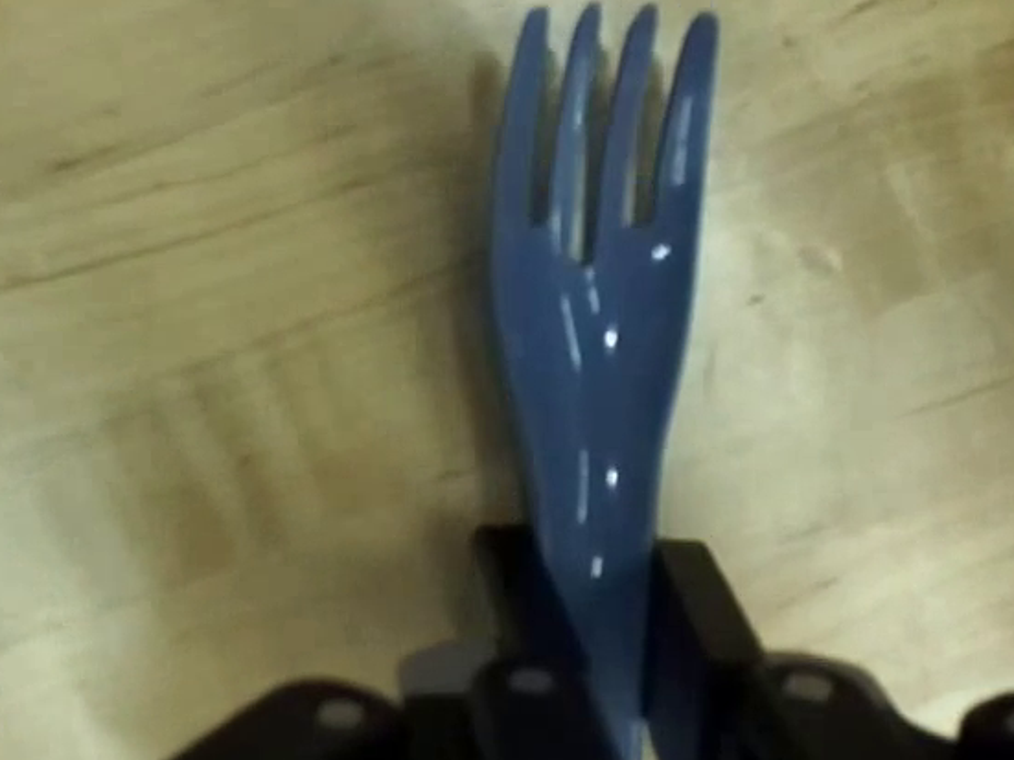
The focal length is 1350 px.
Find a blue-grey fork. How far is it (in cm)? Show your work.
Pixel: (589, 241)
Edge pixels: (504, 372), (676, 389)
Size in pixels = √((676 - 504)² + (389 - 372)²) = 173 px
True size ≈ 2.1 cm
Depth = focal length × true size / size in pixels = 1350 × 2.1 / 173 = 16.4 cm
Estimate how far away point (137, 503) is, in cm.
17.5
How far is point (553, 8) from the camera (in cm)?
16.9
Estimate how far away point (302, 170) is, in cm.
17.0
